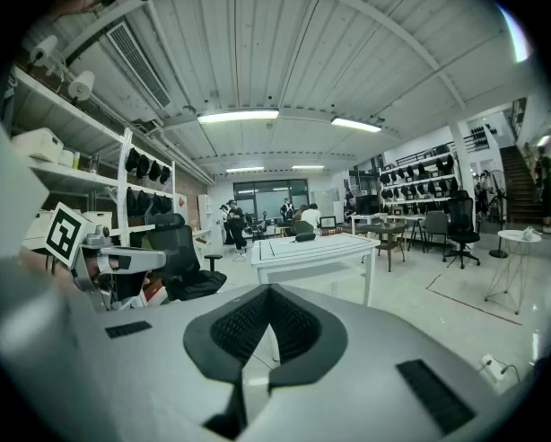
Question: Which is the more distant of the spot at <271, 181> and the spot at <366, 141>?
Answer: The spot at <271, 181>

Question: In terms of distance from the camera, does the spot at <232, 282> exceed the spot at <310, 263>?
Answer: Yes

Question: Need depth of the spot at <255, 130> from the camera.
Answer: 2.66 m

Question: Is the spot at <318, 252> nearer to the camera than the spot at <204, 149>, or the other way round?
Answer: The spot at <318, 252>

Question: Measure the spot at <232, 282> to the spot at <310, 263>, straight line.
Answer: 1.81 m

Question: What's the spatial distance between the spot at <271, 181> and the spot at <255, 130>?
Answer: 2.08 m

